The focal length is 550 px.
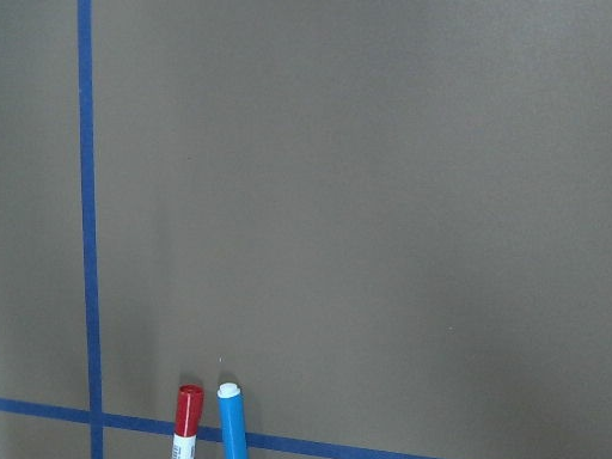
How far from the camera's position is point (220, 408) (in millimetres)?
357

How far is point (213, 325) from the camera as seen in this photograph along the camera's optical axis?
366mm

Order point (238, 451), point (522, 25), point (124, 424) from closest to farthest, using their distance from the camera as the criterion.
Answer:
point (522, 25), point (238, 451), point (124, 424)

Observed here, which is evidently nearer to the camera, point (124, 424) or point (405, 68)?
point (405, 68)

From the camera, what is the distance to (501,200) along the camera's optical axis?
321 millimetres

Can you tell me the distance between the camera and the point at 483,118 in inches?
12.55

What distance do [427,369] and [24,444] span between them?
0.994ft

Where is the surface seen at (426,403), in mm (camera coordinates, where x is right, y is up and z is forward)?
(74, -107, 341)

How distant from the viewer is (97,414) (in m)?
0.39

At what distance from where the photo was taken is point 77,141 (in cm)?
37.4

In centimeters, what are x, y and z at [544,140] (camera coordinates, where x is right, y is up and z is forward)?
(13.4, 5.0, 31.3)

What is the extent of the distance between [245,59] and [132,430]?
26.7 centimetres

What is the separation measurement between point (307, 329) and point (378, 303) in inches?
1.91

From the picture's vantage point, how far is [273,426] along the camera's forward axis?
364mm

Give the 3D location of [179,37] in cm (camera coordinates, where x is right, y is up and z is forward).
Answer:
(-8.1, 12.3, 35.2)

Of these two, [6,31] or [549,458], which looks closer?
[549,458]

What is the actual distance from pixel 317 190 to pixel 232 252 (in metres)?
0.07

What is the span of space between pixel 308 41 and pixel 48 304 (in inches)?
10.10

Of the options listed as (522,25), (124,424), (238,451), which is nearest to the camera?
(522,25)

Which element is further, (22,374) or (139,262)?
(22,374)

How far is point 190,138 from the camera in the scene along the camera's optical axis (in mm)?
357

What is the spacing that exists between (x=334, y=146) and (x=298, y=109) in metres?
0.03

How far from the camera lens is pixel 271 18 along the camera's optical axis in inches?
13.33
